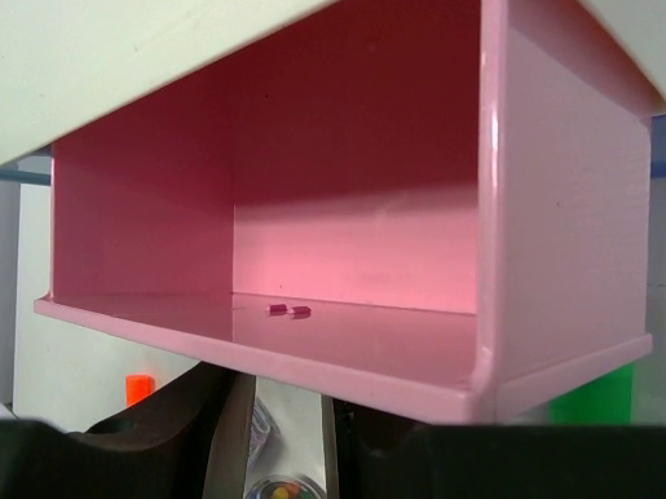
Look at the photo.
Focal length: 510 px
(1) Camera distance of point (43, 210)?
Solution: Depth: 65.7 centimeters.
(2) Find the depth of point (65, 213).
Solution: 15.4 centimeters or so.
(3) Say the depth of point (136, 292).
Solution: That's 17.0 centimeters.
(4) At what distance from the camera does point (268, 114) appear?
Solution: Roughly 18.8 centimeters.
